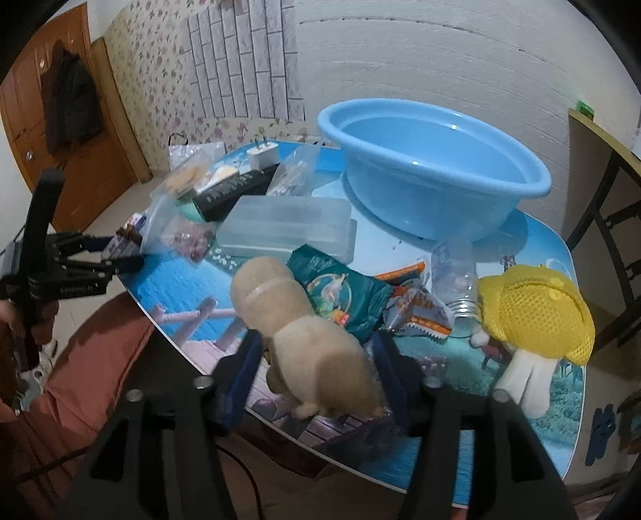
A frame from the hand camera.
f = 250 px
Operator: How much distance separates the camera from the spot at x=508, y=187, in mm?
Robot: 117 millimetres
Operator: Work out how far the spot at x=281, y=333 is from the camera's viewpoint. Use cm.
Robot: 12.3 centimetres
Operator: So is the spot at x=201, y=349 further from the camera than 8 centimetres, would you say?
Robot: yes
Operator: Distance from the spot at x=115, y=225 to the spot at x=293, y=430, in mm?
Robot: 1847 millimetres
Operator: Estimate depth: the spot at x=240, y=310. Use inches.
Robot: 5.8 inches
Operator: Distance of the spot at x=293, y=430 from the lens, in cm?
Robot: 12.5 centimetres
